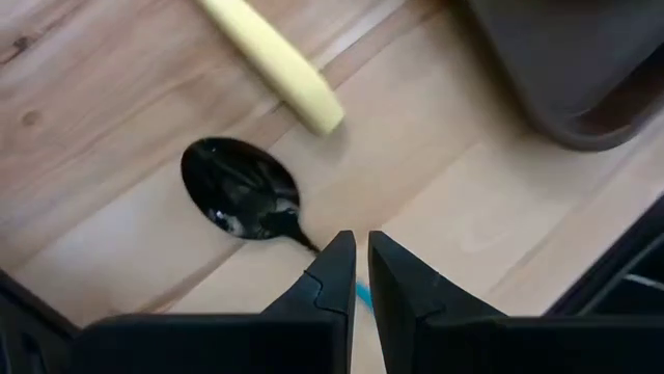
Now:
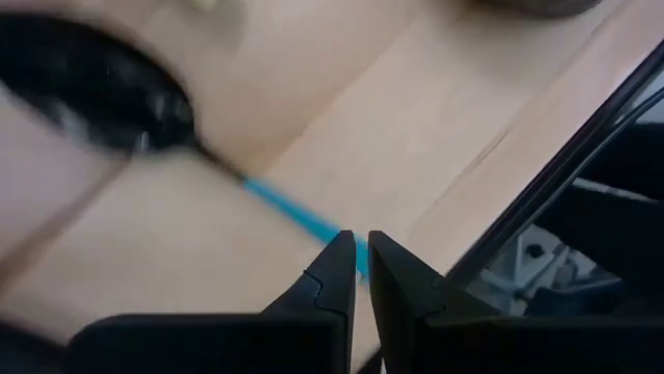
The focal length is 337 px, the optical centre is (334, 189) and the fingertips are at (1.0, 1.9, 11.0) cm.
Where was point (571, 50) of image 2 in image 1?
[603, 174]
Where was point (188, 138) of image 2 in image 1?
[292, 230]
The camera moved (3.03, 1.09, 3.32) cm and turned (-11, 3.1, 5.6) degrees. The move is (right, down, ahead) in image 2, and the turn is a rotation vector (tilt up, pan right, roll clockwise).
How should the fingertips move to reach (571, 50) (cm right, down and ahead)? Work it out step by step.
Same point in image 1: (603, 174)
Lens distortion: small
Without the rotation = (603, 174) rotated by (11, -3.1, -5.6) degrees = (577, 84)
Disparity in y = 84 − 50 = 34 px
Pixels from centre = 84 − 189 = -105 px
Depth = (focal length × move down − pixels from centre × move ahead) / disparity = (337 × 1.09 − (-105) × 3.32) / 34 = (367.33 − (-348.6)) / 34 = 715.93 / 34 = 21.1 cm
Right of the camera ≈ 15.0 cm
Down from the camera ≈ -8.8 cm
Offset = (right, down, depth) − fingertips = (15.0, -8.8, 21.1) − (1.0, 1.9, 11.0) = (14.0, -10.7, 10.1) cm
Between the fingers? no
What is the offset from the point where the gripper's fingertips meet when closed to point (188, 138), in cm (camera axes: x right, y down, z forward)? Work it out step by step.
Same point in image 1: (292, 230)
Lens distortion: small
Without the rotation = (292, 230) rotated by (11, -3.1, -5.6) degrees = (275, 170)
Disparity in x = 275 − 188 = 87 px
Pixels from centre = 275 − 334 = -59 px
Depth = (focal length × move right − pixels from centre × move ahead) / disparity = (337 × 3.03 − (-59) × 3.32) / 87 = (1021.11 − (-195.88)) / 87 = 1216.99 / 87 = 14.0 cm
Right of the camera = (x − centre x) × depth / focal length = (188 − 334) × 14.0 / 337 = -6.1 cm
Down from the camera = (y − centre y) × depth / focal length = (138 − 189) × 14.0 / 337 = -2.1 cm
Offset = (right, down, depth) − fingertips = (-6.1, -2.1, 14.0) − (1.0, 1.9, 11.0) = (-7.1, -4.0, 3.0) cm
Between the fingers? no
